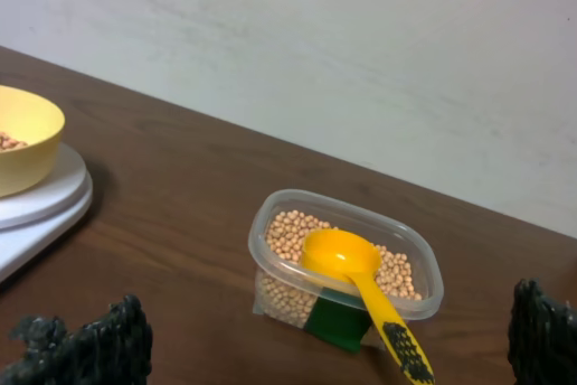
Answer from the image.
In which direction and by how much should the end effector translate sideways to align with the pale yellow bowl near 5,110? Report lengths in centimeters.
left 27.3 cm
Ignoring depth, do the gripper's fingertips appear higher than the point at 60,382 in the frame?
yes
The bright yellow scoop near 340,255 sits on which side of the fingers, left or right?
right
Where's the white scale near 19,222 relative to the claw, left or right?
left
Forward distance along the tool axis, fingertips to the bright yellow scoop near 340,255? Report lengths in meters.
0.185 m
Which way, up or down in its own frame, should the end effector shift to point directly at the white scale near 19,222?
down
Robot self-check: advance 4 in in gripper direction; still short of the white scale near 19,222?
yes
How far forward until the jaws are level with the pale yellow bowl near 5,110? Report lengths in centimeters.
23.9 cm
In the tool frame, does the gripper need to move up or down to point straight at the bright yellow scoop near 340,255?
down
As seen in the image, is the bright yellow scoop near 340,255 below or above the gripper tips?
above
